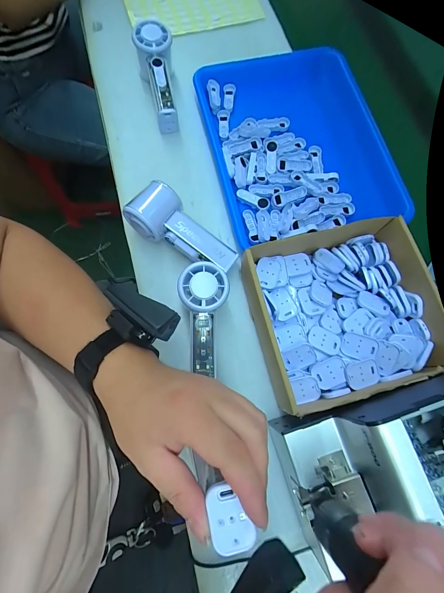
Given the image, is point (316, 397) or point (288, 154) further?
point (288, 154)

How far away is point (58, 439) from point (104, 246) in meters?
1.069

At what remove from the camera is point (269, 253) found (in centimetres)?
35.0

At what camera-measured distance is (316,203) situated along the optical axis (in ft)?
1.325

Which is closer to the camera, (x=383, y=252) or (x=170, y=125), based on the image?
(x=383, y=252)

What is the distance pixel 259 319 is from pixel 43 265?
25.4 centimetres

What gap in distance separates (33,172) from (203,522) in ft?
4.182

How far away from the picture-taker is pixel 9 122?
0.668 metres

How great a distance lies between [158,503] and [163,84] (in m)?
0.601

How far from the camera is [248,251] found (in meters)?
0.322

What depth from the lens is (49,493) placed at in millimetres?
247

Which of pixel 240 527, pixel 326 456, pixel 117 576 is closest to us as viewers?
pixel 240 527

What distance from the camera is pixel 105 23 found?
49.6cm

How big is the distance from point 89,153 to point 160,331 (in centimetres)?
69.0

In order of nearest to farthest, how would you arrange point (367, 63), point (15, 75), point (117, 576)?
point (117, 576) → point (15, 75) → point (367, 63)

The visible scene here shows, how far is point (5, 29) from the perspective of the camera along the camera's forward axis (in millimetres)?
528

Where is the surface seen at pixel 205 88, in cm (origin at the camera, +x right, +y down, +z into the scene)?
(-2.6, -33.1, 45.2)

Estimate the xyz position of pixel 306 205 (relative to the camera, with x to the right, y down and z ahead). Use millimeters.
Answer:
(119, -128, 399)

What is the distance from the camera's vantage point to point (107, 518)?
340mm

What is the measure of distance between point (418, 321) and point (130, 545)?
0.460 metres

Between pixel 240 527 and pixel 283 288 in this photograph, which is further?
pixel 283 288

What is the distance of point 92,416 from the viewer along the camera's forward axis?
327 mm

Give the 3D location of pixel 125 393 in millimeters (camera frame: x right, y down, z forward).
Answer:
(-73, 73, 215)
